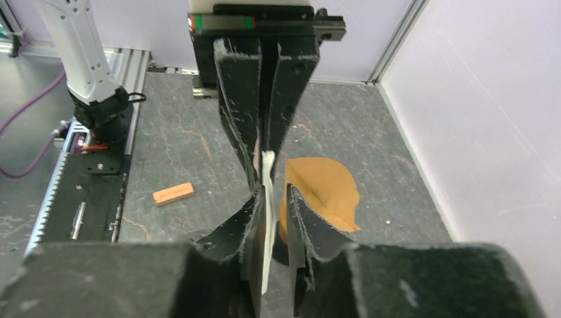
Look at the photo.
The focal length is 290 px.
how much farther is the spot at pixel x=552, y=213 compared to the spot at pixel x=322, y=231
Measure in cm.
40.6 centimeters

Give the depth of the spot at pixel x=29, y=241 relative to the camera. Measure in cm.
47.2 centimeters

Report the depth value at the spot at pixel x=523, y=146. Measure in cm.
53.9 centimeters

What is the distance between the spot at pixel x=552, y=213 and the spot at pixel x=389, y=69, measured point to point? Measure in cm.
58.9 centimeters

